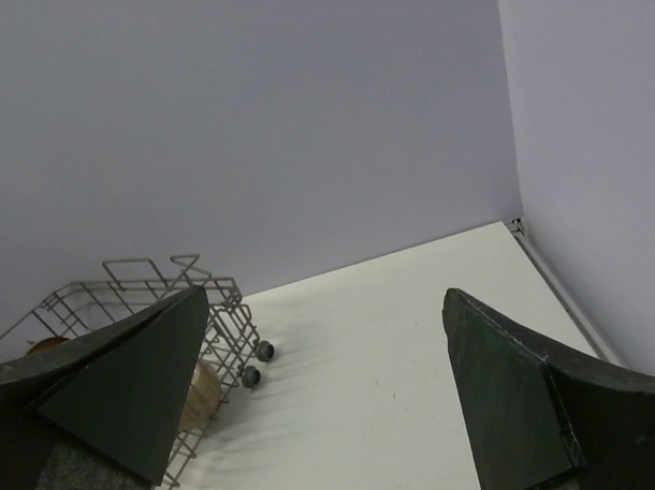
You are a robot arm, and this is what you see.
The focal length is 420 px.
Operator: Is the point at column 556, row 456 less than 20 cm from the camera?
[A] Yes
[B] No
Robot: A
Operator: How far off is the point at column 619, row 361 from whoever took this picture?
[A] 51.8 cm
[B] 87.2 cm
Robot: A
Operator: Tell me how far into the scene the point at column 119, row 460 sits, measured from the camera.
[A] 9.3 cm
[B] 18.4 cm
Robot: A
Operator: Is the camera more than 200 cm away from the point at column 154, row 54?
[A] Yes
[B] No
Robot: B
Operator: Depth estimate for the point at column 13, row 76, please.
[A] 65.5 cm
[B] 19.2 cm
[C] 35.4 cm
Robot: A
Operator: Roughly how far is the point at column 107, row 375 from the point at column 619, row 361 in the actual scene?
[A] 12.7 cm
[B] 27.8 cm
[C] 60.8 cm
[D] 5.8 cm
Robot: C
